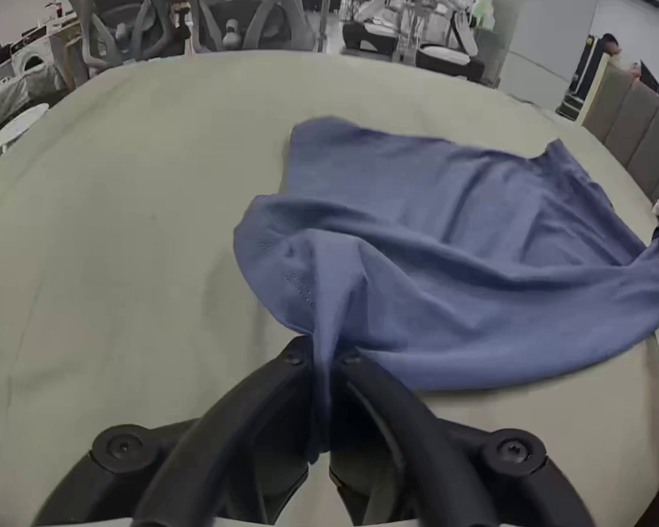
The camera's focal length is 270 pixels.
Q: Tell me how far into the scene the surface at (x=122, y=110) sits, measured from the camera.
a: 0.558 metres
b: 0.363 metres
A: b
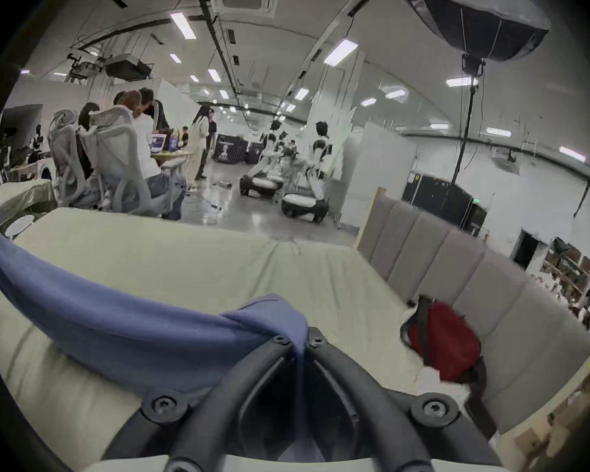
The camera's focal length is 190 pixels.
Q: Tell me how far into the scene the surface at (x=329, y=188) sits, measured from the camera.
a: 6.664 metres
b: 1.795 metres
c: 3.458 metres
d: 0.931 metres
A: c
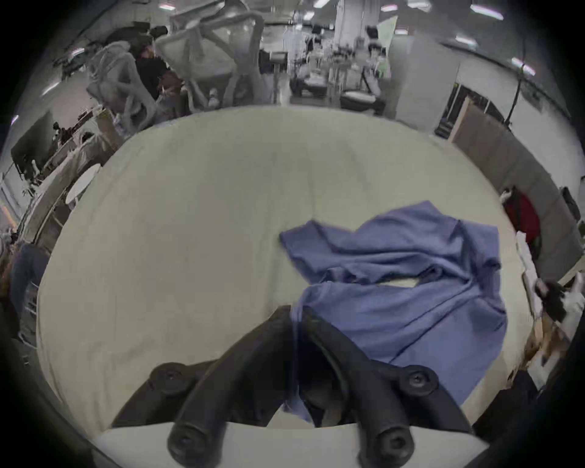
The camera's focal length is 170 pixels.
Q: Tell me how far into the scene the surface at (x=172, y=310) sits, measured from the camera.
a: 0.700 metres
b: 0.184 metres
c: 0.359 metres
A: b
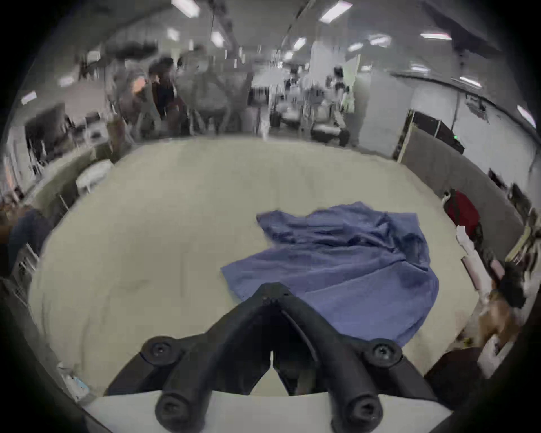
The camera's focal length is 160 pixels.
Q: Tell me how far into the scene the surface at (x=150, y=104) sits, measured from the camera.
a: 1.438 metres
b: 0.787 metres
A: b
